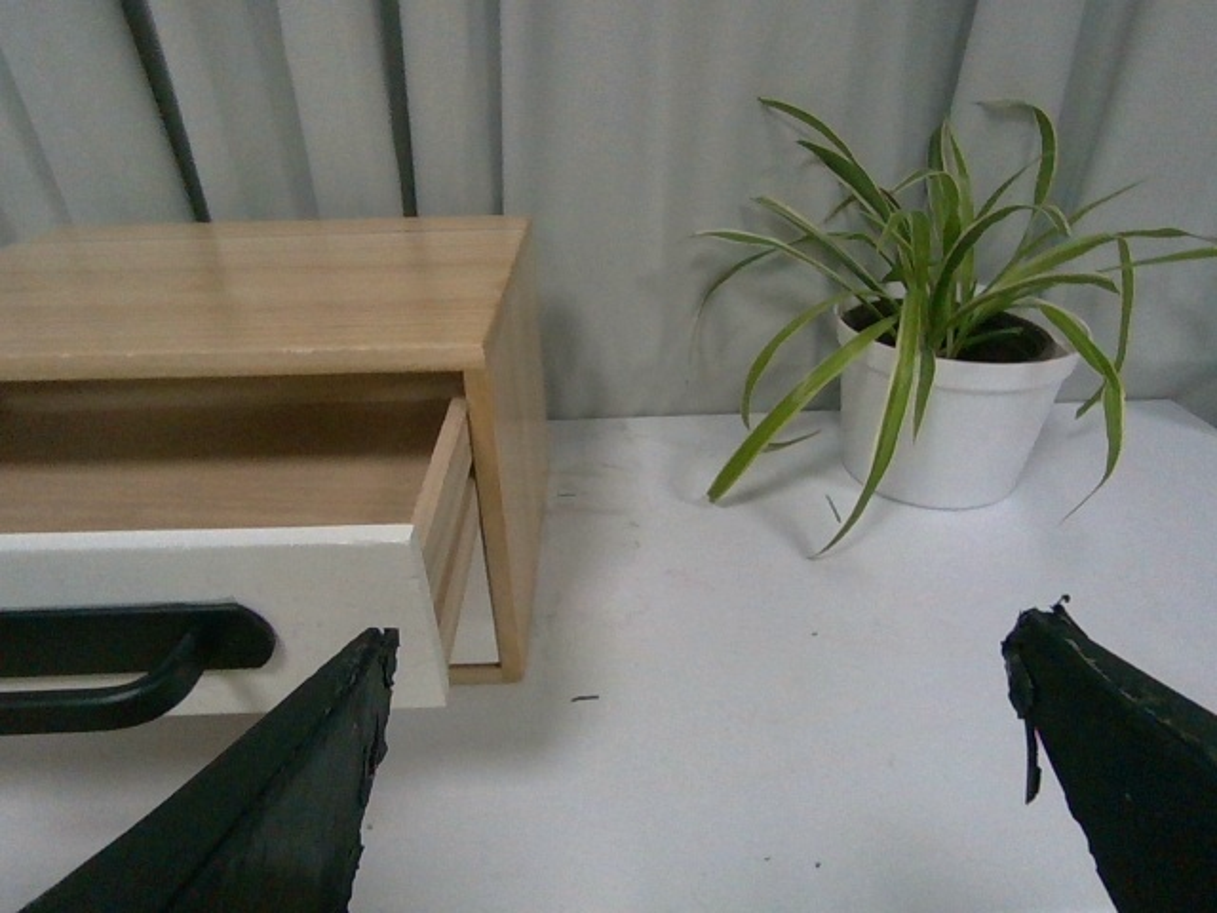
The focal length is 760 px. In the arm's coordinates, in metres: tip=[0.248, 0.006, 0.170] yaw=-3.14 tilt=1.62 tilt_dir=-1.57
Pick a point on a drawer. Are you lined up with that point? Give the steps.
Drawer: at (212, 609)
Going straight down, the gripper lands: below the picture
Error right in the picture: about -0.137 m
Error up in the picture: about 0.112 m
Picture right, in the arm's axes = (cos(yaw), sin(yaw)) = (cos(-3.14), sin(-3.14)) = (-1.000, -0.002)
Picture up, in the arm's axes = (-sin(yaw), cos(yaw)) = (0.002, -1.000)
Move = error right * picture right + error up * picture up = -0.137 * (-1.000, -0.002) + 0.112 * (0.002, -1.000) = (0.137, -0.112) m
New position = tip + move = (0.248, 0.006) + (0.137, -0.112) = (0.385, -0.106) m
Distance to move = sqrt(0.137^2 + (-0.112)^2) = 0.177 m
Lined up (within 0.02 m)? 0.177 >= 0.02, so no
